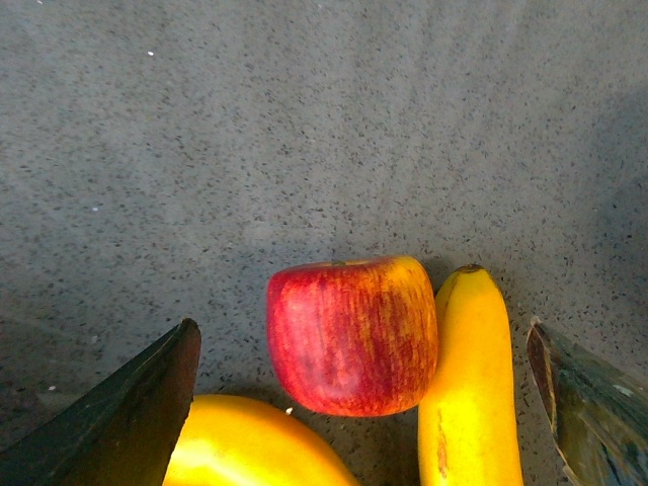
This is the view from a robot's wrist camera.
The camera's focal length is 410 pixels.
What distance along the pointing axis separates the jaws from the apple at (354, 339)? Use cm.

Looks like 2.7 cm.

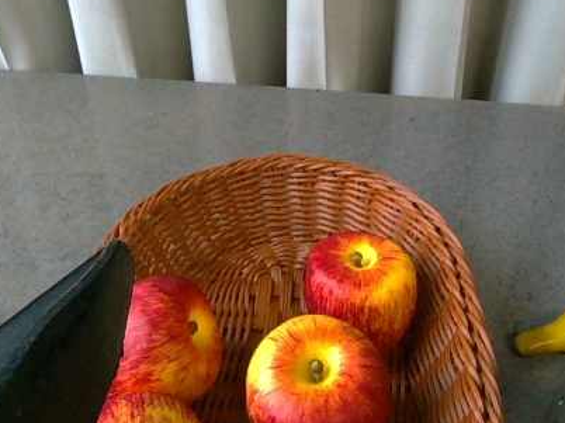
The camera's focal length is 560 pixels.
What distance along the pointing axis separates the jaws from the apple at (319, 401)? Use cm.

Looks like 8.7 cm.

